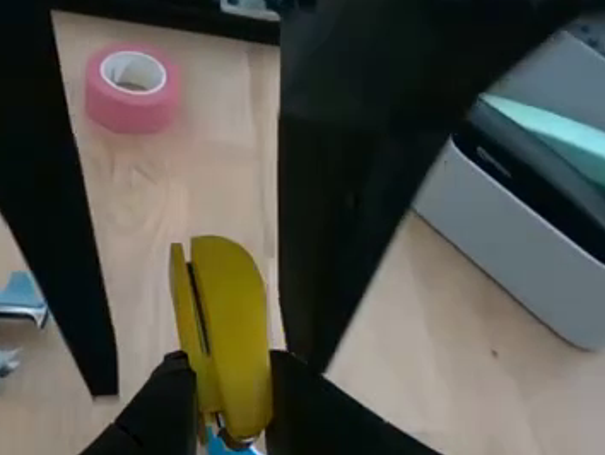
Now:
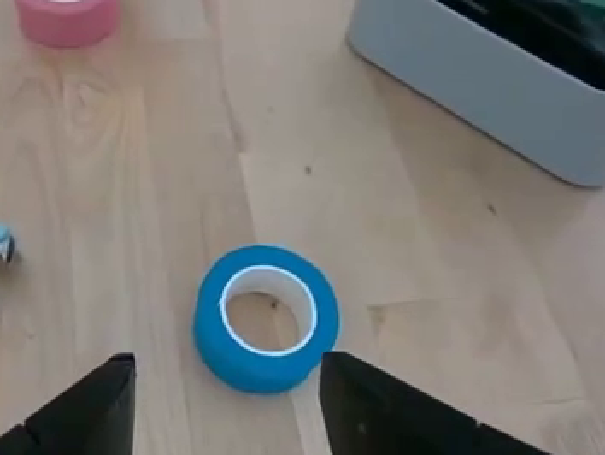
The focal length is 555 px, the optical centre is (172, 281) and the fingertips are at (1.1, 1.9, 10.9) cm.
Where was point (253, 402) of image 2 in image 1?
out of view
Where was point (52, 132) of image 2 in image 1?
[99, 208]
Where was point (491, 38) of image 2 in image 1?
[510, 199]
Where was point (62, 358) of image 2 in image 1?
[76, 427]
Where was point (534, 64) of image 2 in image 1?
[544, 228]
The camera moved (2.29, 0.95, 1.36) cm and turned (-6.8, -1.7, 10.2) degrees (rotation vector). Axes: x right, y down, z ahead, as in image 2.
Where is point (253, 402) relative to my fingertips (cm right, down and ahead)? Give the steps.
In image 1: out of view, so can't triangulate
Depth: about 24.5 cm
Right of the camera = (x - centre x) * depth / focal length = (253 - 172) * 24.5 / 555 = 3.6 cm
Down from the camera = (y - centre y) * depth / focal length = (402 - 281) * 24.5 / 555 = 5.3 cm
From the fingertips = (right, down, depth) - fingertips = (3.6, 5.3, 24.5) - (1.1, 1.9, 10.9) = (2.5, 3.4, 13.6) cm
Between the fingers? no
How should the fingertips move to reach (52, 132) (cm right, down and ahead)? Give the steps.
In image 1: (99, 208)
Lens distortion: small
With the camera's turn undone = (99, 208) rotated by (6.8, 1.7, -10.2) degrees = (96, 153)
Parallax in x = 96 - 52 = 44 px
Pixels from centre = 96 - 172 = -76 px
Depth = (focal length * move right - pixels from centre * move ahead) / parallax = (555 * 2.29 - (-76) * 1.36) / 44 = (1270.95 - (-103.36)) / 44 = 1374.31 / 44 = 31.2 cm
Right of the camera = (x - centre x) * depth / focal length = (52 - 172) * 31.2 / 555 = -6.7 cm
Down from the camera = (y - centre y) * depth / focal length = (132 - 281) * 31.2 / 555 = -8.4 cm
From the fingertips = (right, down, depth) - fingertips = (-6.7, -8.4, 31.2) - (1.1, 1.9, 10.9) = (-7.8, -10.3, 20.3) cm
Between the fingers? no
